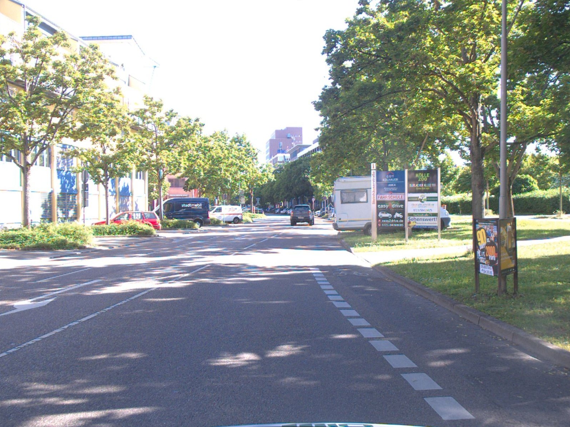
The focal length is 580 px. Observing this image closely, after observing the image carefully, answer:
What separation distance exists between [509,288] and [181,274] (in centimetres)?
752

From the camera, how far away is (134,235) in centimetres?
3456

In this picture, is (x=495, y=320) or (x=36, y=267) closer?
(x=495, y=320)

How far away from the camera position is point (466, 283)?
10.6m

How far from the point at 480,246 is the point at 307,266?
687 centimetres

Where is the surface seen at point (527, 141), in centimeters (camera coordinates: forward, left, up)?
(1604, -683, 195)

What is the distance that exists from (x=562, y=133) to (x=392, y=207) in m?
13.4

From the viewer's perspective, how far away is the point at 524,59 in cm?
947

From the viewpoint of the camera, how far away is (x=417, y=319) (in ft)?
27.0

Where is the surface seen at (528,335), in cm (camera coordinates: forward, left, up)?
(666, -284, -136)

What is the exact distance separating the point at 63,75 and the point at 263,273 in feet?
46.3

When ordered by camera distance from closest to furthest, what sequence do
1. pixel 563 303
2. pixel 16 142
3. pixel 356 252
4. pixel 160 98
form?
1. pixel 563 303
2. pixel 356 252
3. pixel 16 142
4. pixel 160 98

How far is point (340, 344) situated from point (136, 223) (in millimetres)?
29762

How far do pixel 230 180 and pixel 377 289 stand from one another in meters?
58.4

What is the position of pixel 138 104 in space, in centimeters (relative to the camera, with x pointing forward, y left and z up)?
(5405, 1373, 976)

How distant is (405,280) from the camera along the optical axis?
39.1 feet

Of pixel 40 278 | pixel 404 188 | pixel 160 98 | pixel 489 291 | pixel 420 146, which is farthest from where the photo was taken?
pixel 160 98

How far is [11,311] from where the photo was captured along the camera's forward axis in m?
9.14

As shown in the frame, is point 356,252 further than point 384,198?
No

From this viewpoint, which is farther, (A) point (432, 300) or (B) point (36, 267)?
(B) point (36, 267)

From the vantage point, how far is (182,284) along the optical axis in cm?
1179

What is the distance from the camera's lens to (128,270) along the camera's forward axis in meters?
15.7

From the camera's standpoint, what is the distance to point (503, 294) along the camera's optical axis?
9.09m
